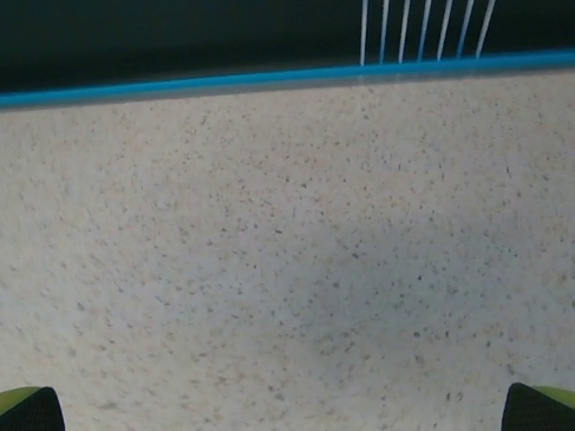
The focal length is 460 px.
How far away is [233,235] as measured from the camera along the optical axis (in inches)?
13.04

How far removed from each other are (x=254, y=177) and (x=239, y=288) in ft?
0.322

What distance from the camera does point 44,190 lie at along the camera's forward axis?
376 mm

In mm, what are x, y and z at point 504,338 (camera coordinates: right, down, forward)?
(127, 72, 268)

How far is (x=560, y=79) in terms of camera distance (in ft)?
1.319

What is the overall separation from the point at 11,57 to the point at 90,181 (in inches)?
7.52

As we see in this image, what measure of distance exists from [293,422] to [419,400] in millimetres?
71

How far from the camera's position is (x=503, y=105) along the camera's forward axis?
387 mm

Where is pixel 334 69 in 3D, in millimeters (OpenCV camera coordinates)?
(44, -137, 440)

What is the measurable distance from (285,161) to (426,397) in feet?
0.665

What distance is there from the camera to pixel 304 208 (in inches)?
13.38

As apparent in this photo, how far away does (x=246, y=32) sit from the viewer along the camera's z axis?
43.5 cm

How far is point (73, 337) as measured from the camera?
29.2cm

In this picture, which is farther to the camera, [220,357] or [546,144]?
[546,144]

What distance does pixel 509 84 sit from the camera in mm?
404

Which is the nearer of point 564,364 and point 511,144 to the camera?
point 564,364

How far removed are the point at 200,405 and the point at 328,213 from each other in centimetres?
15.7

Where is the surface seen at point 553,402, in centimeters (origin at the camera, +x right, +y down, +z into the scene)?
(4.6, 3.2, 7.8)

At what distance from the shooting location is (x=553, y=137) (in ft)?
1.185

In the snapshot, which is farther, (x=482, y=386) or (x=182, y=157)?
(x=182, y=157)

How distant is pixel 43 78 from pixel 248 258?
0.320 metres

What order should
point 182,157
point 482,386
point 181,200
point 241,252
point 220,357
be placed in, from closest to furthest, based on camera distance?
point 482,386
point 220,357
point 241,252
point 181,200
point 182,157

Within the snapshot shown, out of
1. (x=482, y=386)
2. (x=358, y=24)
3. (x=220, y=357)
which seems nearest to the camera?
(x=482, y=386)
